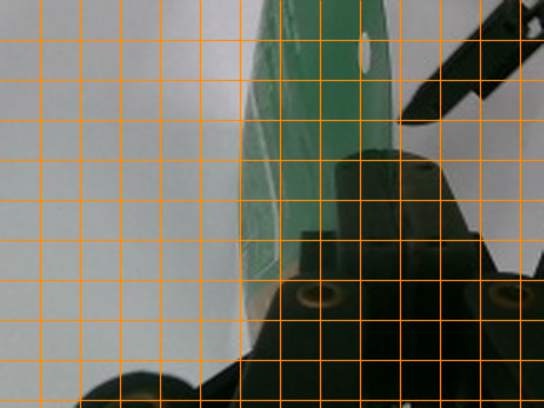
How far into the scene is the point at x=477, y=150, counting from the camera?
34.4 cm
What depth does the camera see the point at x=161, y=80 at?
33.0 cm
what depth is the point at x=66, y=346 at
31.3 cm
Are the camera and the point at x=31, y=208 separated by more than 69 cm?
nope
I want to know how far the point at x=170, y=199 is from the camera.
32.5 cm
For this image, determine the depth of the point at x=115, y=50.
32.9 cm
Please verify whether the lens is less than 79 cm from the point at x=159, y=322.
yep
